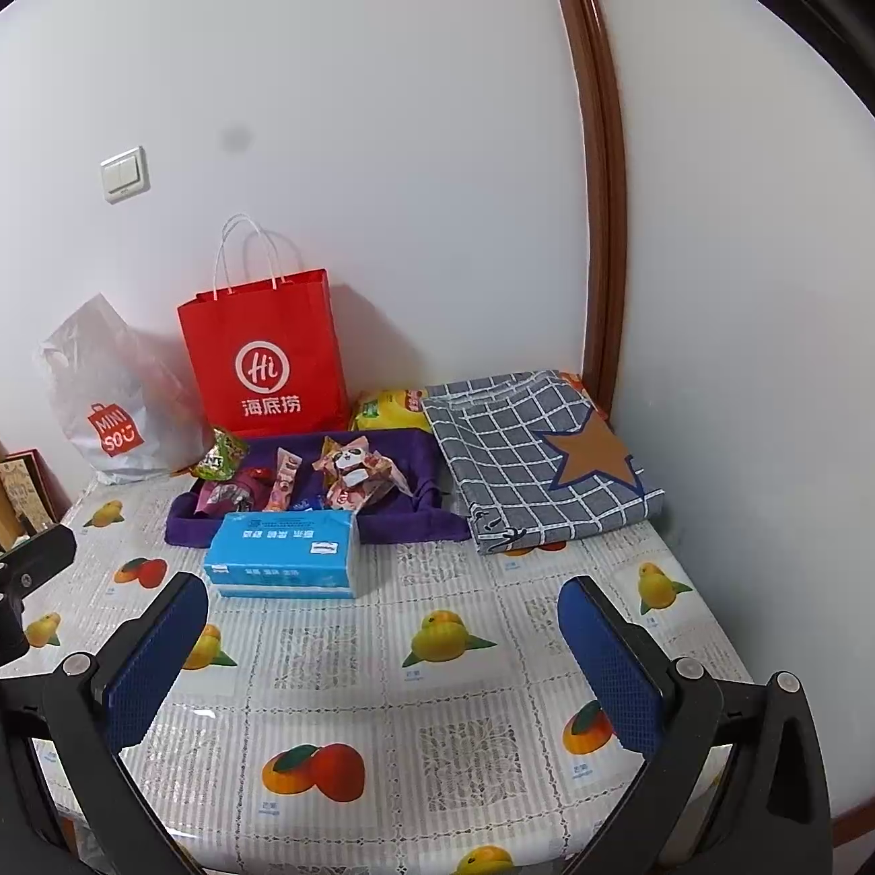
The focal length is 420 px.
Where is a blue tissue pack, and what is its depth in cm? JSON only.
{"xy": [291, 554], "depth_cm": 39.4}
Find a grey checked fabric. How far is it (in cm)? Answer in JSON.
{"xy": [484, 423], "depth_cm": 62.4}
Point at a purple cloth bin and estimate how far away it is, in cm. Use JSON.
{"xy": [399, 517], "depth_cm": 46.2}
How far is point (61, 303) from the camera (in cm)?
58.1
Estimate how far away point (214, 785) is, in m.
0.239
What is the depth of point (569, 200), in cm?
55.3
